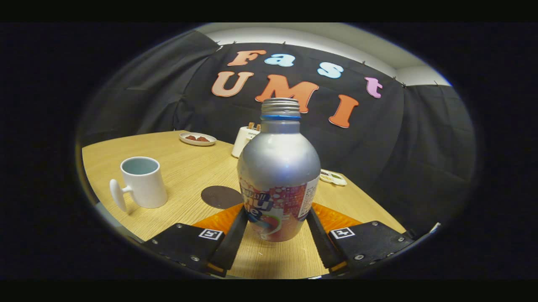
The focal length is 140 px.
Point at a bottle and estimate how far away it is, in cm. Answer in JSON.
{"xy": [279, 166], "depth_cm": 8.7}
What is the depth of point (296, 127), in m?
0.099
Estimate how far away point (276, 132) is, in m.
0.096
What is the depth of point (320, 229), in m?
0.085
